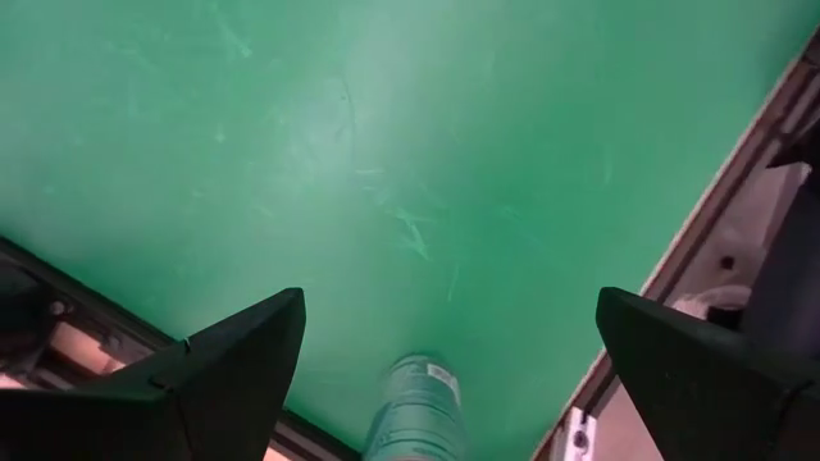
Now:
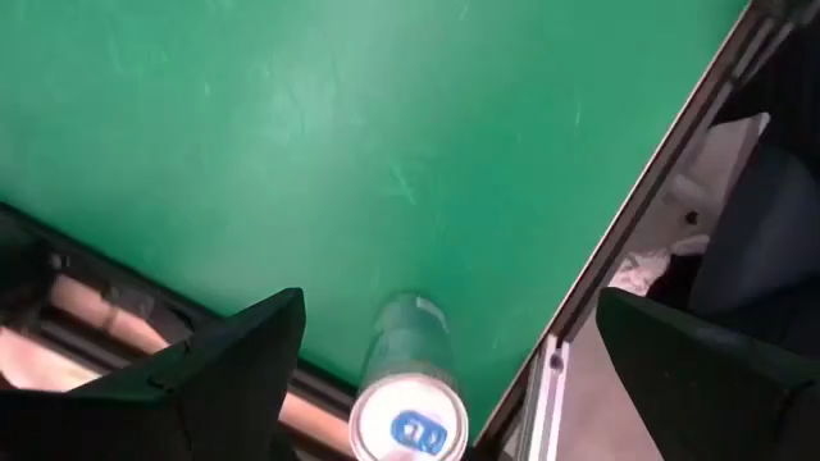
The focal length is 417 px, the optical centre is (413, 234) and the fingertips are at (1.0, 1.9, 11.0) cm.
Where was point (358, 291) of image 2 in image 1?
[364, 350]
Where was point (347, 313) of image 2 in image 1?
[353, 373]
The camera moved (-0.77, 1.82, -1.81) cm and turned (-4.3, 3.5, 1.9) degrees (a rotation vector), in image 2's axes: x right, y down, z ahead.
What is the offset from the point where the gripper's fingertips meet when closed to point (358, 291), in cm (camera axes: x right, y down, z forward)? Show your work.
Same point in image 1: (364, 350)
Lens distortion: small
With the camera's turn undone = (364, 350) rotated by (4.3, -3.5, -1.9) degrees = (342, 320)
Shift in y = 320 − 291 = 29 px
Pixels from centre = 320 − 234 = 86 px
Depth = (focal length × move down − pixels from centre × move ahead) / shift = (417 × 1.82 − 86 × (-1.81)) / 29 = (758.94 − (-155.66)) / 29 = 914.6 / 29 = 31.5 cm
Right of the camera = (x − centre x) × depth / focal length = (358 − 413) × 31.5 / 417 = -4.2 cm
Down from the camera = (y − centre y) × depth / focal length = (291 − 234) × 31.5 / 417 = 4.3 cm
From the fingertips = (right, down, depth) − fingertips = (-4.2, 4.3, 31.5) − (1.0, 1.9, 11.0) = (-5.2, 2.4, 20.5) cm
If I closed now, would that point be between the fingertips? no
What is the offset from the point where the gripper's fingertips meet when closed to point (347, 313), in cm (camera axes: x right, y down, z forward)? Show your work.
Same point in image 1: (353, 373)
Lens distortion: small
With the camera's turn undone = (353, 373) rotated by (4.3, -3.5, -1.9) degrees = (332, 343)
Shift in y = 343 − 313 = 30 px
Pixels from centre = 343 − 234 = 109 px
Depth = (focal length × move down − pixels from centre × move ahead) / shift = (417 × 1.82 − 109 × (-1.81)) / 30 = (758.94 − (-197.29)) / 30 = 956.23 / 30 = 31.9 cm
Right of the camera = (x − centre x) × depth / focal length = (347 − 413) × 31.9 / 417 = -5.0 cm
Down from the camera = (y − centre y) × depth / focal length = (313 − 234) × 31.9 / 417 = 6.0 cm
From the fingertips = (right, down, depth) − fingertips = (-5.0, 6.0, 31.9) − (1.0, 1.9, 11.0) = (-6.0, 4.1, 20.9) cm
If I closed now, would that point be between the fingertips? no
